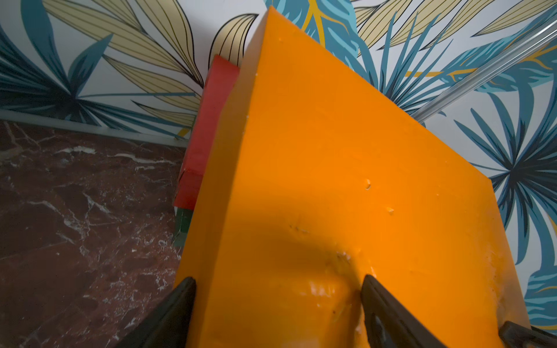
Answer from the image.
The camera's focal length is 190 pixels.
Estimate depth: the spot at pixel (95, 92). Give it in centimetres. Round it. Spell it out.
Thirty-nine centimetres

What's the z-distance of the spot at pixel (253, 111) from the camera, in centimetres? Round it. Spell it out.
Nine centimetres

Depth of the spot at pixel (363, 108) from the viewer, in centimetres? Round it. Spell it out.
Fourteen centimetres

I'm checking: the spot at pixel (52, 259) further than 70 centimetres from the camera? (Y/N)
N

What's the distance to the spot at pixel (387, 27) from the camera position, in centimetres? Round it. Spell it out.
Forty centimetres

